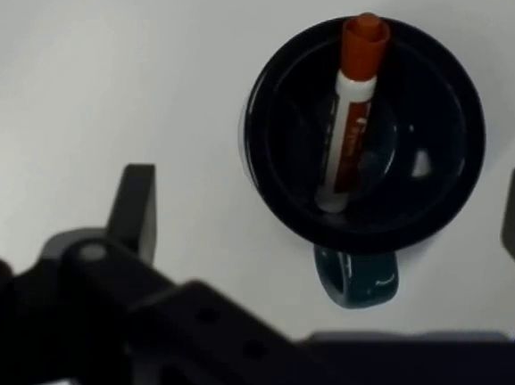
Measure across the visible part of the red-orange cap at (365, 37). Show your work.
Actual size ≈ 2.9 cm
Opposite edges: (364, 81), (367, 13)
Apparent size = √((367 - 364)² + (81 - 13)²) = 68 px
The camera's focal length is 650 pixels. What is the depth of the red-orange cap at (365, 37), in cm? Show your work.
Depth = focal length · actual size / apparent size = 650 · 2.9 / 68 = 27.7 cm
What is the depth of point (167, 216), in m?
0.367
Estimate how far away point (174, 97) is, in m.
0.370
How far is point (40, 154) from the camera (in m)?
0.365
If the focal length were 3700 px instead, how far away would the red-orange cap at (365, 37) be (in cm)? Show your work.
Depth = focal length · actual size / apparent size = 3700 · 2.9 / 68 = 157.8 cm
